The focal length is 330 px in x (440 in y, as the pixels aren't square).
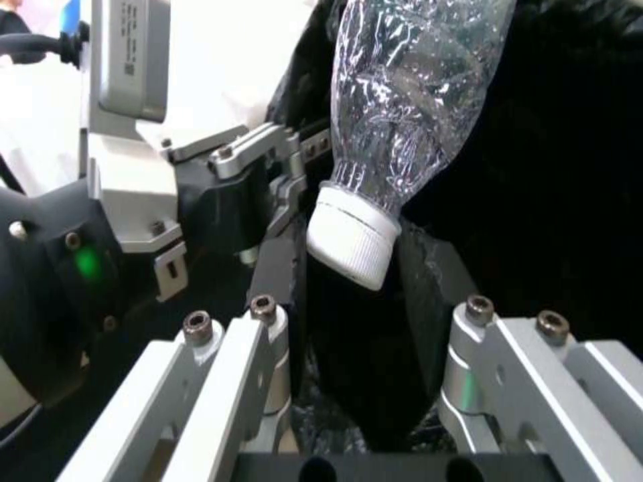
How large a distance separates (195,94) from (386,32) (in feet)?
1.203

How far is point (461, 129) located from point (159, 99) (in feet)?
0.551

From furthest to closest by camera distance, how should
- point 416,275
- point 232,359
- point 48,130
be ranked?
point 48,130 > point 416,275 > point 232,359

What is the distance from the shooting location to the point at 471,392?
3.35 inches

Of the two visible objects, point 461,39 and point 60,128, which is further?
point 60,128

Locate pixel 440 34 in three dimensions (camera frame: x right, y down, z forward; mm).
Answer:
(42, -55, 114)

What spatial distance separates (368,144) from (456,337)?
0.060 metres

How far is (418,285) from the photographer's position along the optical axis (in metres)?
0.107

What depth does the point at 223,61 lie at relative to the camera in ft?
1.417

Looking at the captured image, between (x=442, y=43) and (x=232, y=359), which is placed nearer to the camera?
(x=232, y=359)

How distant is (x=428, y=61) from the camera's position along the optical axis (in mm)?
115

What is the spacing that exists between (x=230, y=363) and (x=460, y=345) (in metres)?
0.057

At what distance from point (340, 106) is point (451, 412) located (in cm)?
8.7

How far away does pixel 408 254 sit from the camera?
115 millimetres

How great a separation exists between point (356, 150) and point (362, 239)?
0.025 meters

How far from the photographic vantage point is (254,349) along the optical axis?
71mm

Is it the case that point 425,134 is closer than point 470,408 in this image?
No

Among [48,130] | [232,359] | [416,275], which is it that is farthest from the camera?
[48,130]

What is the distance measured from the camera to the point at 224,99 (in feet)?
1.410

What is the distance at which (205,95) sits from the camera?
0.423 meters

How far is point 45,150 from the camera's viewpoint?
0.362 meters

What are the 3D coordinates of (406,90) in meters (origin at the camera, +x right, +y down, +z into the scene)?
(0.030, -0.041, 0.116)

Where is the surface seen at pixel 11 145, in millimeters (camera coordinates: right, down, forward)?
(-339, -78, 350)
